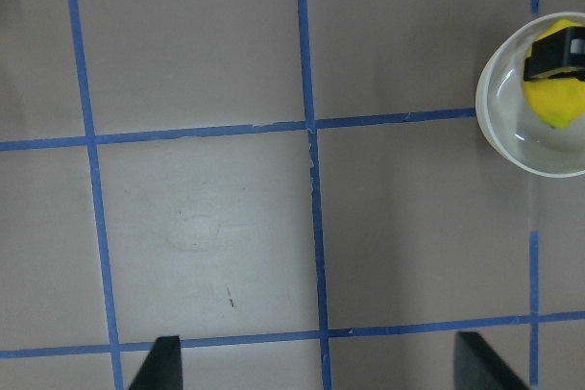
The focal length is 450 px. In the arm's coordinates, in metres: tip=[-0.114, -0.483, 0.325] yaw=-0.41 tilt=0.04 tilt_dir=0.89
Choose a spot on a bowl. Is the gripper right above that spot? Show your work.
Bowl: at (508, 138)
Going straight down, the gripper lands at: (291, 212)
Gap right in the picture ≈ 0.236 m
Gap up in the picture ≈ 0.075 m
Picture right, in the arm's axes = (cos(yaw), sin(yaw)) = (cos(-0.41), sin(-0.41)) = (0.917, -0.399)
Picture up, in the arm's axes = (-sin(yaw), cos(yaw)) = (0.399, 0.917)
Move = gap right × picture right + gap up × picture up = 0.236 × (0.917, -0.399) + 0.075 × (0.399, 0.917) = (0.246, -0.025) m
Goal = tip + move = (-0.114, -0.483) + (0.246, -0.025) = (0.132, -0.508) m
Length of the move = √(0.246² + (-0.025)²) = 0.247 m
Lined up (within 0.02 m)? 0.247 ≥ 0.02, so no
